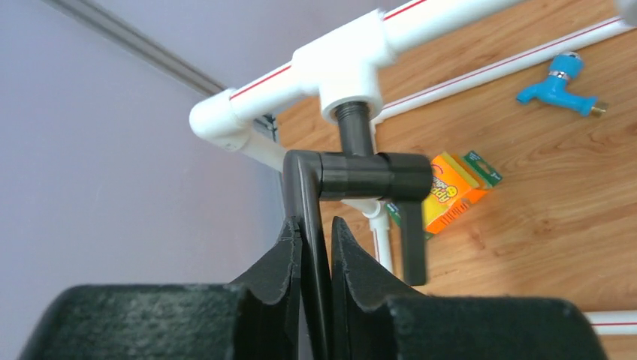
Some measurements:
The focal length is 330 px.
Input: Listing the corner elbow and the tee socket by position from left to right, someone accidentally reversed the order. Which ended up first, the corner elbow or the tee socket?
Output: the tee socket
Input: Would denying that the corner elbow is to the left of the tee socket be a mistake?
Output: yes
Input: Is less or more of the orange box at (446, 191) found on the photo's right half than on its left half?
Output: more
